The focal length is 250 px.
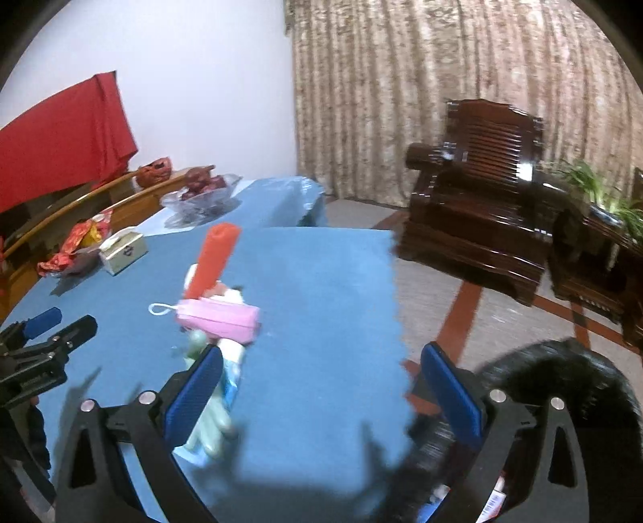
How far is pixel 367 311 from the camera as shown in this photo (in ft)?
1.004

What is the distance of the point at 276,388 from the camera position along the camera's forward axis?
0.220m

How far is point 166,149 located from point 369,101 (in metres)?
1.688

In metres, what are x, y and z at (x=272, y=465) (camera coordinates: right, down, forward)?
(-0.040, 0.156, 0.154)

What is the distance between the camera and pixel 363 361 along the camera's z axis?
0.243 m

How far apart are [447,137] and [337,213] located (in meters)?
1.082

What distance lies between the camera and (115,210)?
0.936 meters

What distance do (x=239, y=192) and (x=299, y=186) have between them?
237 millimetres

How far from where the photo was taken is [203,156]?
1.642 m

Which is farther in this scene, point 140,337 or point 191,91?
point 191,91

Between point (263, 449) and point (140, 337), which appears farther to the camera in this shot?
point (140, 337)

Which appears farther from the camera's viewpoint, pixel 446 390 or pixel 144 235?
pixel 144 235

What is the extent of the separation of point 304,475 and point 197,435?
0.092 metres

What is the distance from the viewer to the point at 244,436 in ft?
0.579

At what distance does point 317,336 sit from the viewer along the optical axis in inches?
10.89

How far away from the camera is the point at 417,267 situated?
1.263 meters

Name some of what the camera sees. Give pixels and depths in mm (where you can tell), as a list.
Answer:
- tiled floor (442, 306): 1001 mm
- orange tube (215, 260): 263 mm
- black-bagged bin (563, 386)

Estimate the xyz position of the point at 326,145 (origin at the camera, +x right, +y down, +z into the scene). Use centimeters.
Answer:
(4.7, -126.3, 220.4)
